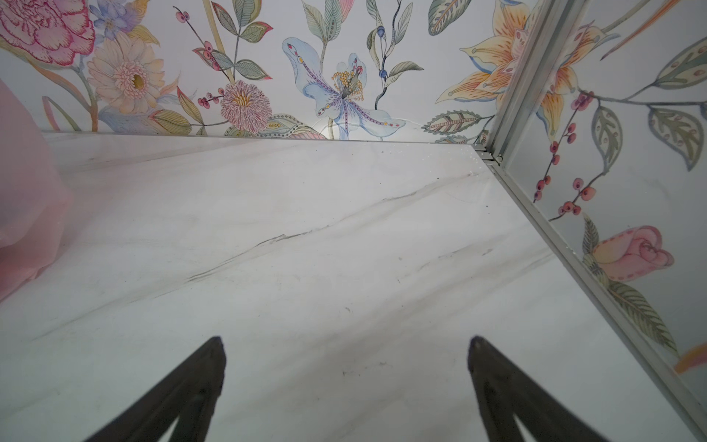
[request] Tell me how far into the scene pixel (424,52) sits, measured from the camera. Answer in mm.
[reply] It's about 395 millimeters away.
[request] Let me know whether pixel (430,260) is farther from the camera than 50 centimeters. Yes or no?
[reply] No.
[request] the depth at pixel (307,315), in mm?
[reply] Its depth is about 203 millimeters.
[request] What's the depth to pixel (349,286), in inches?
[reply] It's 9 inches away.
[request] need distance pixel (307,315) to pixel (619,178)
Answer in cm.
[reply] Approximately 36 centimeters.
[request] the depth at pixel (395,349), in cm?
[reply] Pixel (395,349) sits about 19 centimeters away.
